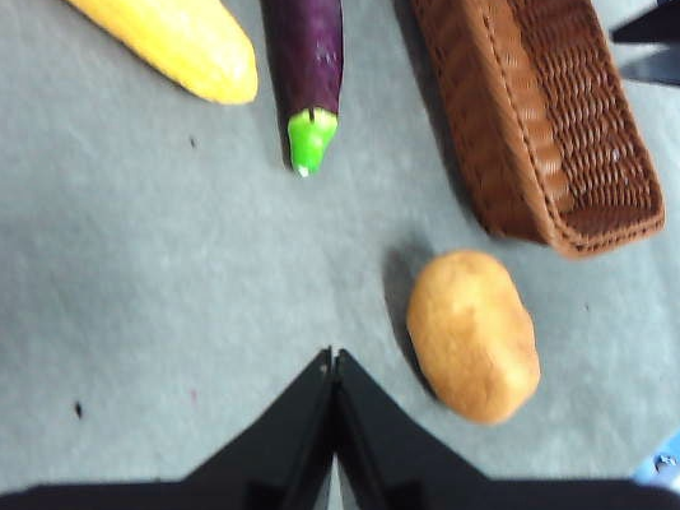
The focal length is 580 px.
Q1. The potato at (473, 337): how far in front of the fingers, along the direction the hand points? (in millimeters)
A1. 131

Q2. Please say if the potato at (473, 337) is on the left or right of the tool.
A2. right

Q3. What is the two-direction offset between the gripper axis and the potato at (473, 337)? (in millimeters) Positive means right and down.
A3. 67, 64

